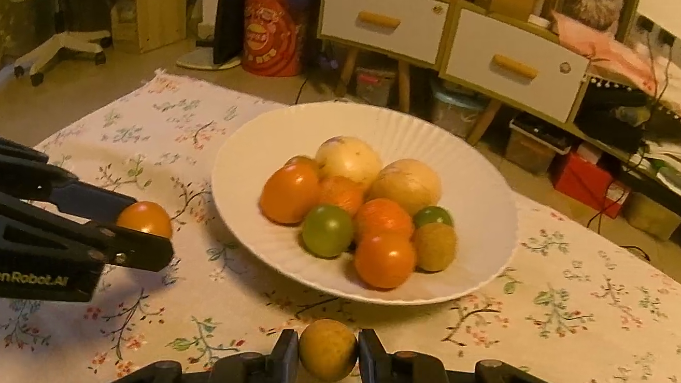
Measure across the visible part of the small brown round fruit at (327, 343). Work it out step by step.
True span ≈ 2.4 cm
Opposite edges: (327, 382), (328, 319)
Apparent span = sqrt((328 - 327)^2 + (382 - 319)^2) = 63 px
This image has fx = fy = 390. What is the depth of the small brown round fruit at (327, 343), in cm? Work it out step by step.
Depth = focal length * true span / apparent span = 390 * 2.4 / 63 = 14.9 cm
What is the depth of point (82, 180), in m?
0.28
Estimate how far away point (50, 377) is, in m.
0.16
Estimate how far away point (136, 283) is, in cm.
21.9
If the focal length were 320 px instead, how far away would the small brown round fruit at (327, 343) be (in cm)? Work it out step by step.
Depth = focal length * true span / apparent span = 320 * 2.4 / 63 = 12.2 cm
